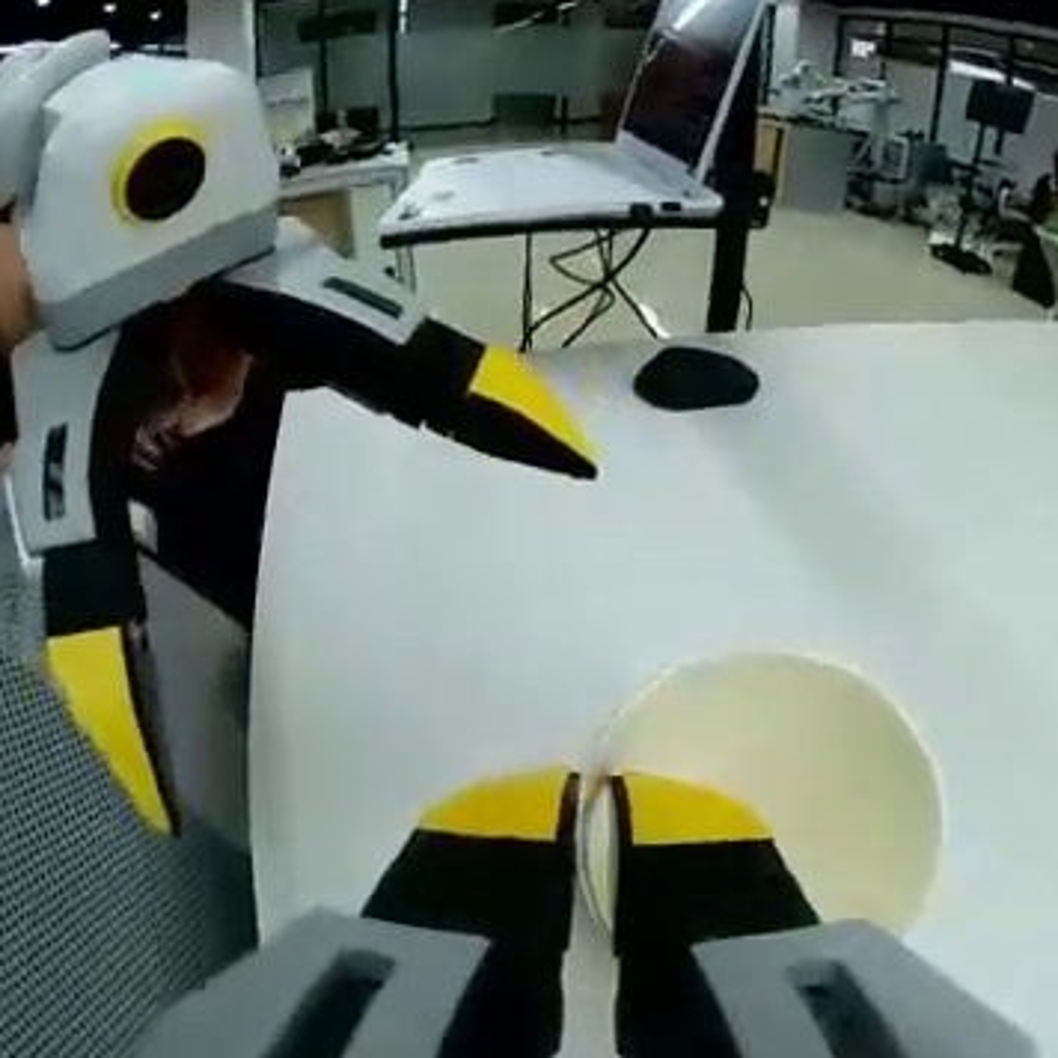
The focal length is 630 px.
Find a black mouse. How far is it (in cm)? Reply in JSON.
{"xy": [690, 378], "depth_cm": 50.8}
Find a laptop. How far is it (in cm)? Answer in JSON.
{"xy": [690, 75], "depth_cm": 47.3}
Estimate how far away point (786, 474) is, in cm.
43.6
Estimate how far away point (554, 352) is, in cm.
57.9
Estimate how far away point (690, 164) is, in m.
0.45
